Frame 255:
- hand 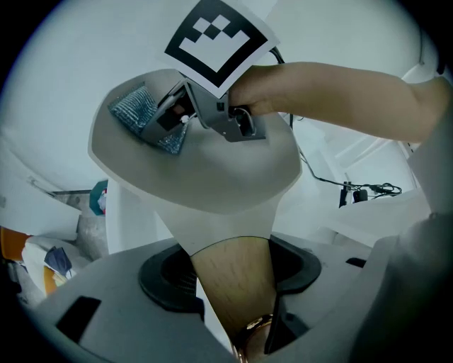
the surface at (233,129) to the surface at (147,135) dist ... 12 cm.
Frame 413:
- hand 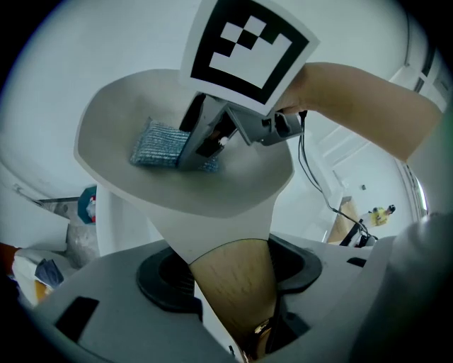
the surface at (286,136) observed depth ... 13 cm.
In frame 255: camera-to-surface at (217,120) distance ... 12 cm.
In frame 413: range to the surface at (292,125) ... 13 cm.
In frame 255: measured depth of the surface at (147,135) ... 12 cm.
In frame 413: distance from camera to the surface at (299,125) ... 13 cm.
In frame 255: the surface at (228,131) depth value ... 14 cm.
